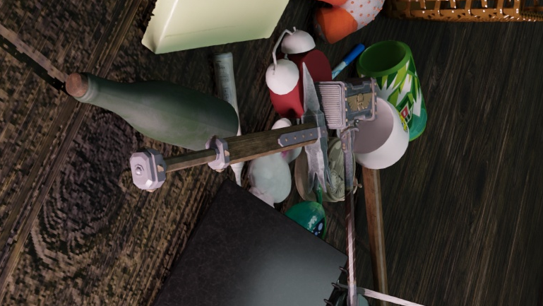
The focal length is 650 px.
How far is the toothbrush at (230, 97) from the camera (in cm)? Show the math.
Opposite edges: (222, 53), (237, 184)
True span parallel to the image plane ≈ 14.1 cm
Span in pixels = √((237 − 222)² + (184 − 53)²) = 132 px
Distance = focal length × true span / span in pixels = 650 × 14.1 / 132 = 69.4 cm
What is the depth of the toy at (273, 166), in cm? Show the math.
Opposite edges: (291, 122), (248, 190)
True span parallel to the image plane ≈ 9.3 cm
Span in pixels = √((291 − 248)² + (190 − 122)²) = 80 px
Distance = focal length × true span / span in pixels = 650 × 9.3 / 80 = 75.6 cm
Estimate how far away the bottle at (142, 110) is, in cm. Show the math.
Opposite edges: (66, 82), (238, 133)
True span parallel to the image plane ≈ 15.6 cm
Span in pixels = √((238 − 66)² + (133 − 82)²) = 179 px
Distance = focal length × true span / span in pixels = 650 × 15.6 / 179 = 56.6 cm
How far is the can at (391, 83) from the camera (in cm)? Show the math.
Opposite edges: (364, 49), (426, 126)
True span parallel to the image plane ≈ 14.9 cm
Span in pixels = √((426 − 364)² + (126 − 49)²) = 99 px
Distance = focal length × true span / span in pixels = 650 × 14.9 / 99 = 97.8 cm
